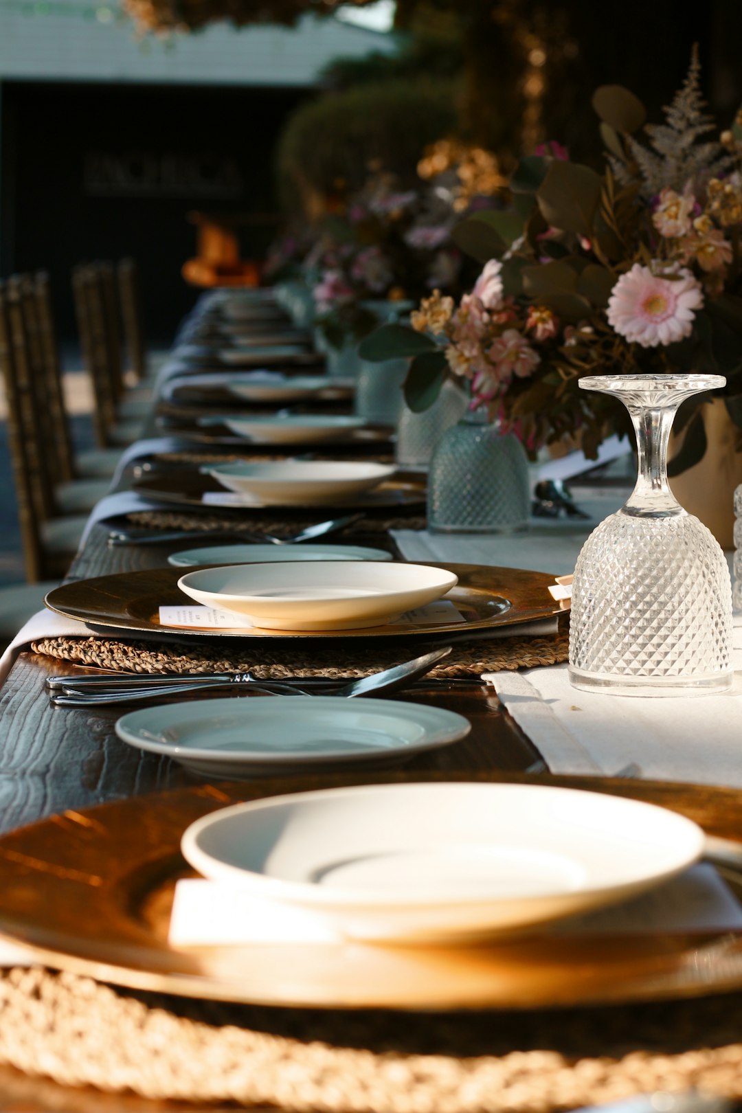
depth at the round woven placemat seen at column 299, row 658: 1.40 metres.
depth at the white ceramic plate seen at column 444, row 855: 1.00 metres.
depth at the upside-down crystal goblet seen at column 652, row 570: 1.33 metres.
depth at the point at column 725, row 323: 1.77 metres.
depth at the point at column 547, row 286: 1.77 metres.
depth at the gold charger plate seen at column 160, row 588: 1.53 metres.
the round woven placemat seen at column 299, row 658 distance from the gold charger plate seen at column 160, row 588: 0.16 metres.
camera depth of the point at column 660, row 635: 1.34 metres.
